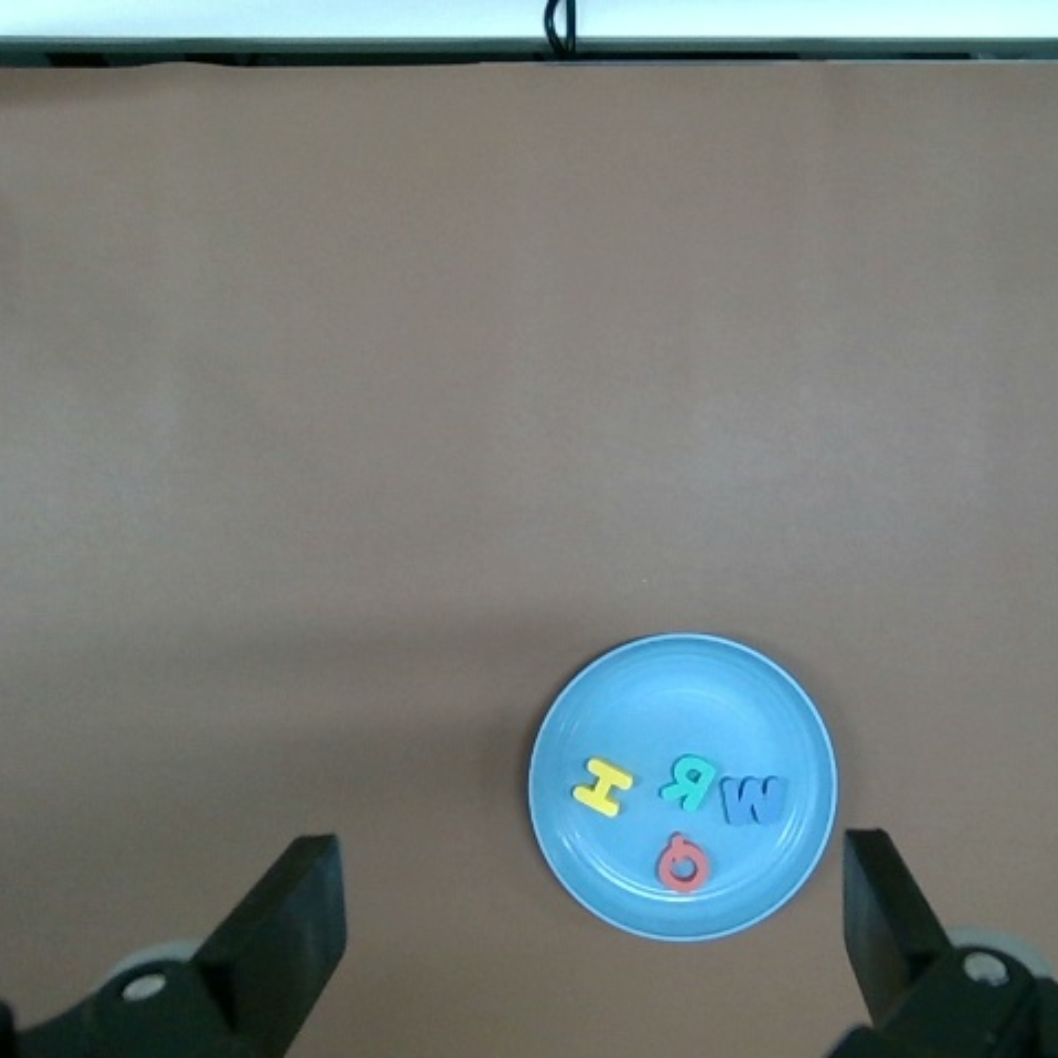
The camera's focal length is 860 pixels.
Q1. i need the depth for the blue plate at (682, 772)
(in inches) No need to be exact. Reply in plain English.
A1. From the viewpoint of this photo, the blue plate at (682, 772) is 22 in away.

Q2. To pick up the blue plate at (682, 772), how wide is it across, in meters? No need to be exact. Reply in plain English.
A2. The estimated width of the blue plate at (682, 772) is 0.20 m.

